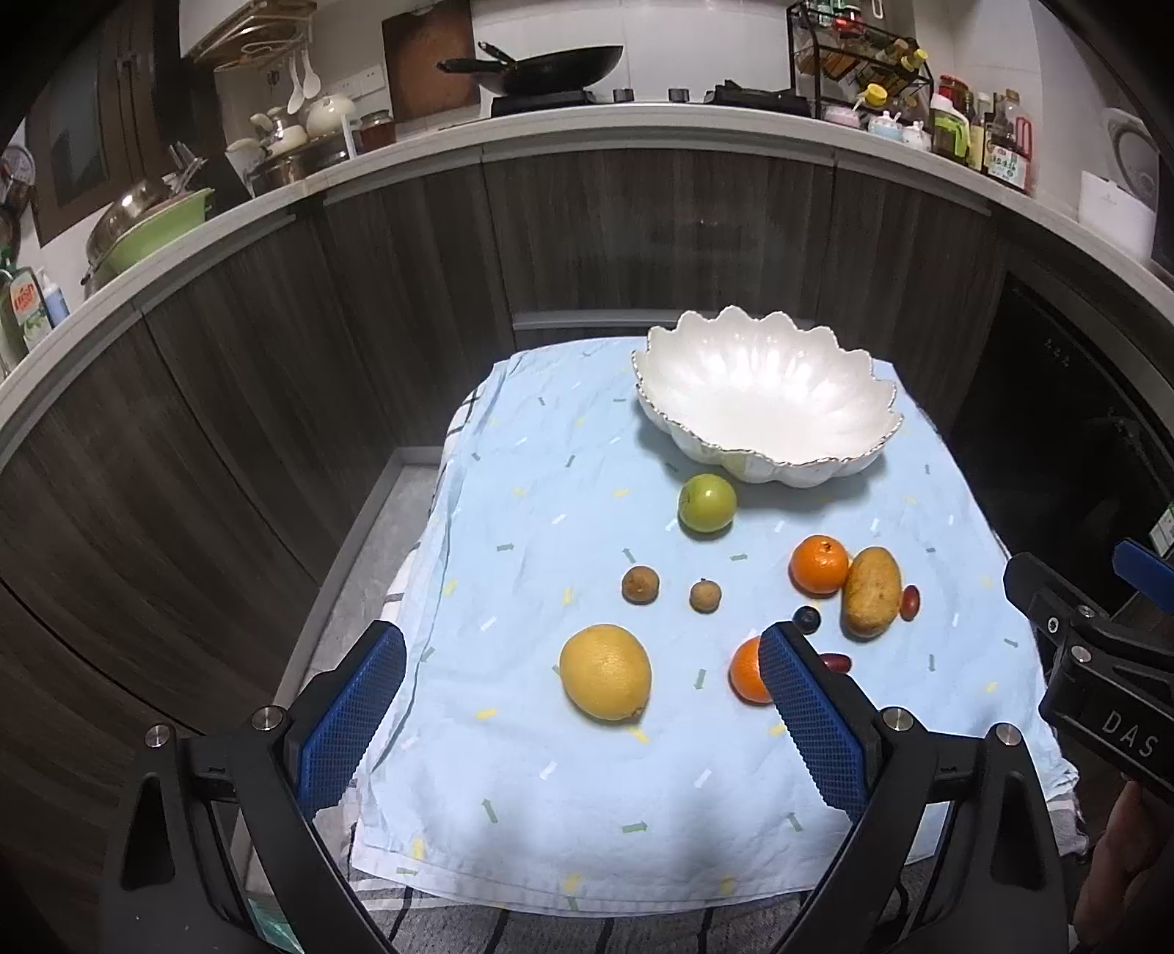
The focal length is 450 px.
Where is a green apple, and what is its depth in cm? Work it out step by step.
Location: (706, 501)
Endpoints: (707, 473), (707, 532)
Size in the image = 532 - 473 = 59 px
Physical size ≈ 4.7 cm
Depth = focal length · physical size / size in the image = 450 · 4.7 / 59 = 35.8 cm
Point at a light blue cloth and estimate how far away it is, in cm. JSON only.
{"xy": [495, 796], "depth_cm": 23.4}
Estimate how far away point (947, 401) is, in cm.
74.9
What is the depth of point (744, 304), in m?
0.728
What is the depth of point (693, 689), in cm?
27.6
